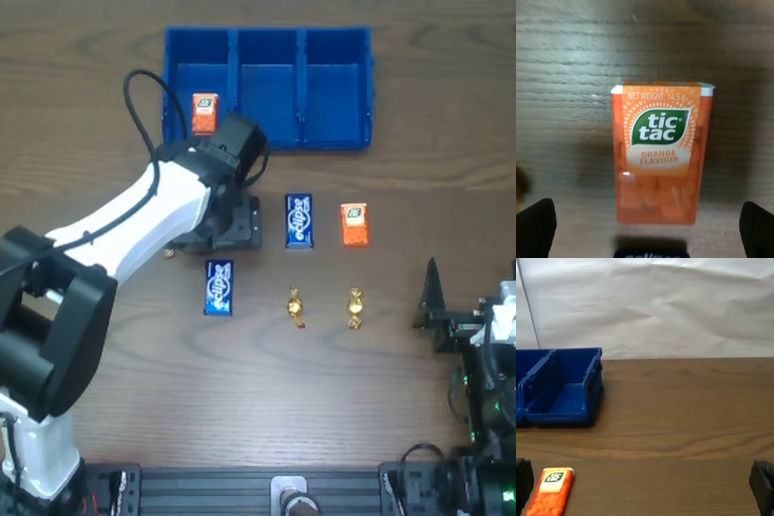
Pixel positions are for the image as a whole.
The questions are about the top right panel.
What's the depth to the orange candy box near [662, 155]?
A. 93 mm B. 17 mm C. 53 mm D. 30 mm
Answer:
A
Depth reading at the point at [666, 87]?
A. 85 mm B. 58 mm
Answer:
A
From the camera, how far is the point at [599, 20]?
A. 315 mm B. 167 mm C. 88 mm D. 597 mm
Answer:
C
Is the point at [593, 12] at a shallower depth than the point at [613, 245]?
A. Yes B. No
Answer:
A
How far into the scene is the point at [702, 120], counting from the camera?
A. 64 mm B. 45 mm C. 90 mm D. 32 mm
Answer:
C
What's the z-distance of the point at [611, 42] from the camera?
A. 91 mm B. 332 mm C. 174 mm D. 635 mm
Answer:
A
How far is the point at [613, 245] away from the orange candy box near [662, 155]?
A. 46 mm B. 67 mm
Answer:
B
